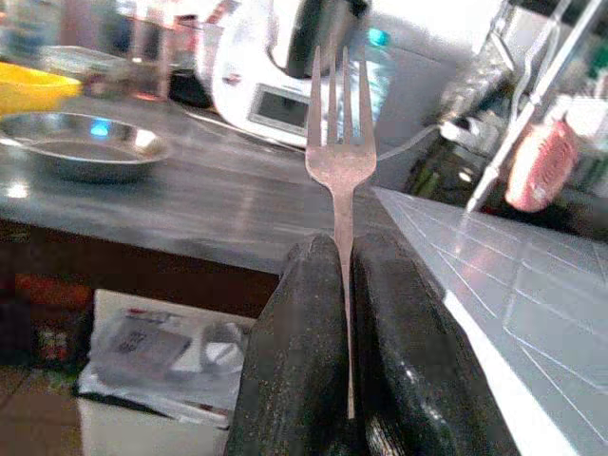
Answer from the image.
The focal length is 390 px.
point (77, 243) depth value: 322 mm
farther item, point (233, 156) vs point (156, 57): point (156, 57)
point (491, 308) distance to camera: 363 mm
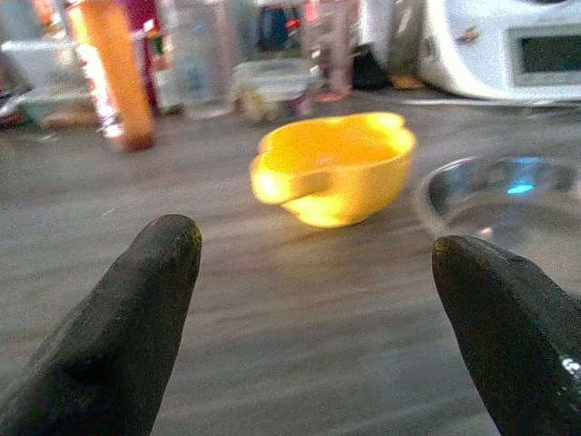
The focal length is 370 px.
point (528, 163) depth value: 259 mm
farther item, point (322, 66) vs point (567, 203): point (322, 66)
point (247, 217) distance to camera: 275 mm
